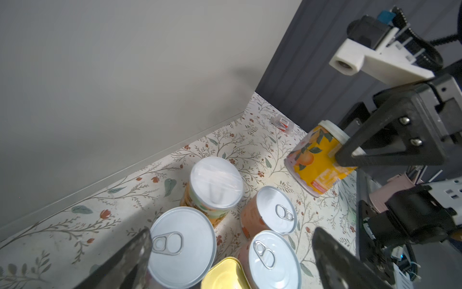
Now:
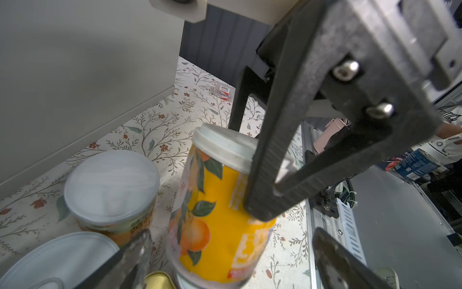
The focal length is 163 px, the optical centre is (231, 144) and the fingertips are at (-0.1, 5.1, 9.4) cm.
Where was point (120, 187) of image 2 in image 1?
[219, 184]
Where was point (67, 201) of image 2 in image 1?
[192, 184]
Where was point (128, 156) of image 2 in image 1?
[224, 163]
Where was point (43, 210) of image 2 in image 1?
[157, 185]
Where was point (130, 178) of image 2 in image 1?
[226, 180]
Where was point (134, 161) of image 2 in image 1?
[228, 168]
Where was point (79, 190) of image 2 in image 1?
[198, 179]
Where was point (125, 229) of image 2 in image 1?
[215, 217]
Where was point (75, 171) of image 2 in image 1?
[196, 165]
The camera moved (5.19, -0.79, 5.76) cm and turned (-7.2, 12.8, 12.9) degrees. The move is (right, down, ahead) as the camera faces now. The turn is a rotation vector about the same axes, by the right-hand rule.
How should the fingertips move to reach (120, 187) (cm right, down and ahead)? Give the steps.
Match in image 1: (219, 184)
Lens distortion: small
Without the rotation = (219, 184) rotated by (7.2, -12.8, -12.9) degrees = (189, 170)
Parallax in x = 189 − 120 = 69 px
Pixels from centre = 189 − 231 = -42 px
Depth = (focal length × move right − pixels from centre × move ahead) ÷ parallax = (163 × 5.19 − (-42) × 5.76) ÷ 69 = (845.97 − (-241.92)) ÷ 69 = 1087.89 ÷ 69 = 15.8 cm
Right of the camera ≈ -10.8 cm
Down from the camera ≈ 3.9 cm
From the fingertips = (right, down, depth) − fingertips = (-10.8, 3.9, 15.8) − (-0.1, 5.1, 9.4) = (-10.7, -1.2, 6.4) cm
Would closing now pinch that exact spot? no
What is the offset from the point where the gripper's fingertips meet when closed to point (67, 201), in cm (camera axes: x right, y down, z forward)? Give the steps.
Match in image 1: (192, 184)
Lens distortion: small
Without the rotation = (192, 184) rotated by (7.2, -12.8, -12.9) degrees = (161, 177)
Parallax in x = 161 − 67 = 94 px
Pixels from centre = 161 − 231 = -70 px
Depth = (focal length × move right − pixels from centre × move ahead) ÷ parallax = (163 × 5.19 − (-70) × 5.76) ÷ 94 = (845.97 − (-403.2)) ÷ 94 = 1249.17 ÷ 94 = 13.3 cm
Right of the camera ≈ -13.4 cm
Down from the camera ≈ 4.3 cm
From the fingertips = (right, down, depth) − fingertips = (-13.4, 4.3, 13.3) − (-0.1, 5.1, 9.4) = (-13.3, -0.8, 3.9) cm
Would closing now pinch that exact spot? no
